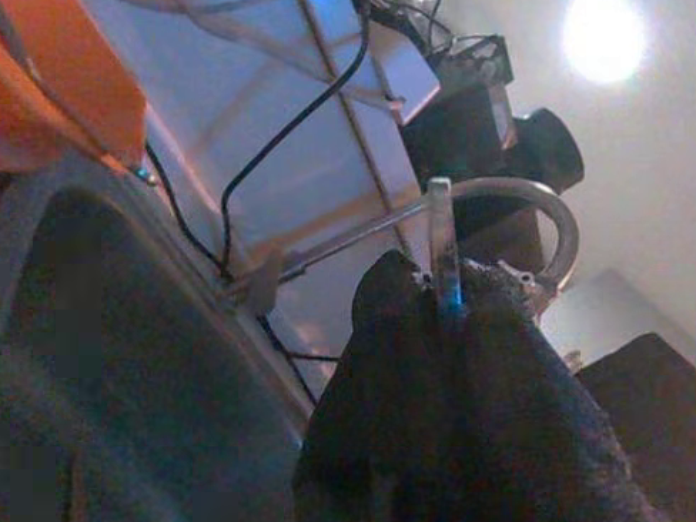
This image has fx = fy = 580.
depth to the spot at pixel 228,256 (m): 0.59
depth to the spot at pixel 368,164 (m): 0.58
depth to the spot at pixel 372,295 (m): 0.08
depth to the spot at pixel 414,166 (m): 0.68
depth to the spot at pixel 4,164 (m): 0.28
